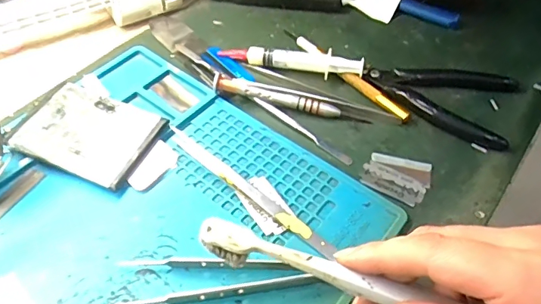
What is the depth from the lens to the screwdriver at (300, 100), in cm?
32.7
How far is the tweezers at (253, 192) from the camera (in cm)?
28.2
